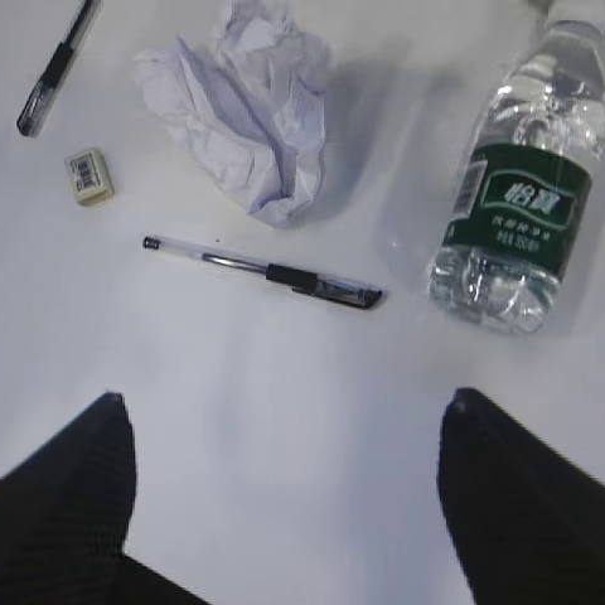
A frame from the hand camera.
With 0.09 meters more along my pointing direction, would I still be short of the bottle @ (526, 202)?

Yes.

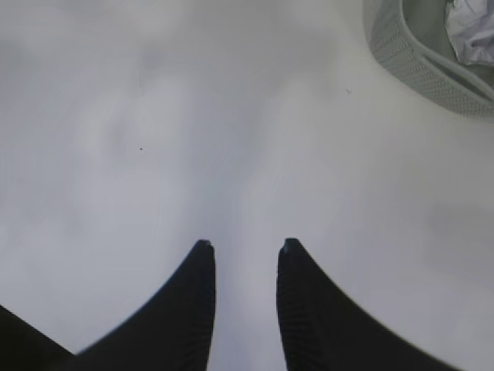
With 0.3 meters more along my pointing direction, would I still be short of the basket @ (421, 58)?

No.

